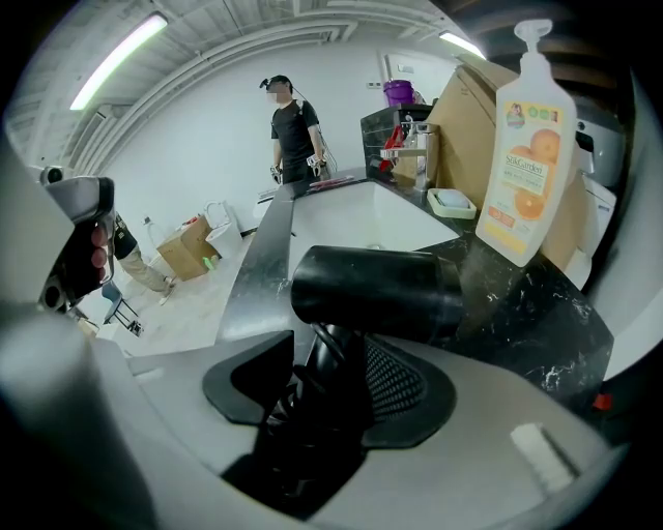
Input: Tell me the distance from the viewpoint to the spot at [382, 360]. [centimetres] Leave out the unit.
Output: 7.2
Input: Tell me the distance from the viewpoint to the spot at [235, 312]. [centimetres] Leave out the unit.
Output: 18.4
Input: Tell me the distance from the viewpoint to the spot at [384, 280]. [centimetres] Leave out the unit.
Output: 9.7
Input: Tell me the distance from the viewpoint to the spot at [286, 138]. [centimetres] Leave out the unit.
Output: 125.0
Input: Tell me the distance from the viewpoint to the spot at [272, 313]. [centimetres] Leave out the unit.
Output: 17.6
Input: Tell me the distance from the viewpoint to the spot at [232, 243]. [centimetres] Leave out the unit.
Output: 221.0
